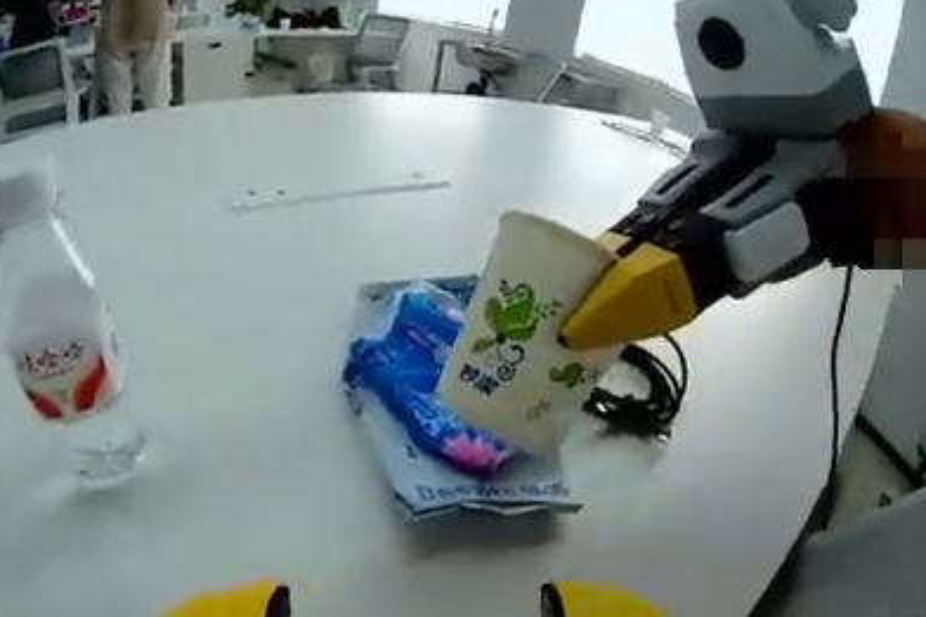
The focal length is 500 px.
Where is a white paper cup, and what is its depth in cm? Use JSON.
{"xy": [513, 384], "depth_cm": 17.9}
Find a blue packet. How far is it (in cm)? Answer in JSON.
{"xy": [398, 362], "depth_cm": 31.5}
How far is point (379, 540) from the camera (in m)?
0.243
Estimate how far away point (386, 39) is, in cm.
270.3
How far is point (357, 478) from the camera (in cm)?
27.0
